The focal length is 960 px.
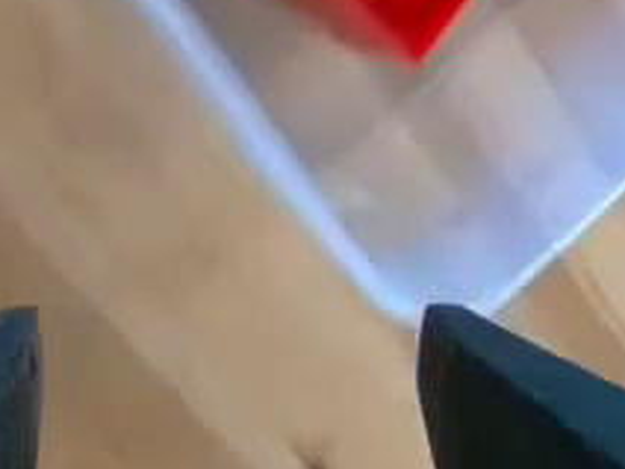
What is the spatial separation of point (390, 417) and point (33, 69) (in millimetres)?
160

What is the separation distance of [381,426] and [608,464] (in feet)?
0.803

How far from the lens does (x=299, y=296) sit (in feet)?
0.951

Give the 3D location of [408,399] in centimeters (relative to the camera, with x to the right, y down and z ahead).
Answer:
(2.9, 5.2, 31.8)

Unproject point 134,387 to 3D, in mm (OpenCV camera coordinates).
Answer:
(-52, 44, 273)

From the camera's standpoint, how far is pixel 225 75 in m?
0.260

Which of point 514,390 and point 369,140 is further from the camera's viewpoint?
point 369,140

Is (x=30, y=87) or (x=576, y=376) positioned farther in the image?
(x=30, y=87)

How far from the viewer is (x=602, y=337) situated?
34.9cm

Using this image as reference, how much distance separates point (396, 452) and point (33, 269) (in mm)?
137

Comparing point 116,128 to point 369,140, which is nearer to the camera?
point 116,128

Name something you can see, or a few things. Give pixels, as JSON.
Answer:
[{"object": "clear bin", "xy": [487, 151]}]

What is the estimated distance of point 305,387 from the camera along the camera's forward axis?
0.299 metres

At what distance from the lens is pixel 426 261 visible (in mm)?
307

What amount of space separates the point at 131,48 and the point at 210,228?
2.22 inches

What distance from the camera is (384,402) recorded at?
314 mm

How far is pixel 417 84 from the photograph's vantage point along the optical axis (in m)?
0.289

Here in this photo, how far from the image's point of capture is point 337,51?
0.899 feet
